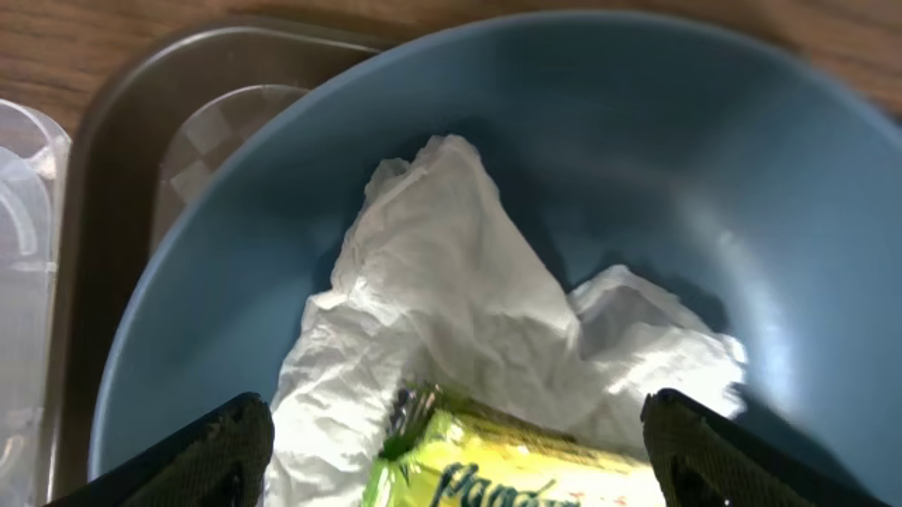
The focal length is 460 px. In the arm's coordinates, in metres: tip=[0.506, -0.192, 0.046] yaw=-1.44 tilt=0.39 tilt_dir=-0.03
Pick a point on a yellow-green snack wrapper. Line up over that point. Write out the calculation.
Yellow-green snack wrapper: pixel (477, 464)
Spot straight below the gripper: (445, 388)
Gap right in the image ~ 0.008 m
Gap up in the image ~ -0.018 m
Image right, in the arm's axes = (cos(yaw), sin(yaw)) = (cos(-1.44), sin(-1.44)) = (0.130, -0.991)
Image up, in the arm's axes = (-sin(yaw), cos(yaw)) = (0.991, 0.130)
Move = gap right * image right + gap up * image up = 0.008 * (0.130, -0.991) + (-0.018) * (0.991, 0.130) = (-0.017, -0.010) m
New position = tip + move = (0.506, -0.192) + (-0.017, -0.010) = (0.489, -0.202) m
Distance to move = sqrt((-0.017)**2 + (-0.010)**2) = 0.01972 m
Already lined up (within 0.02 m)? 0.01972 < 0.02, so yes
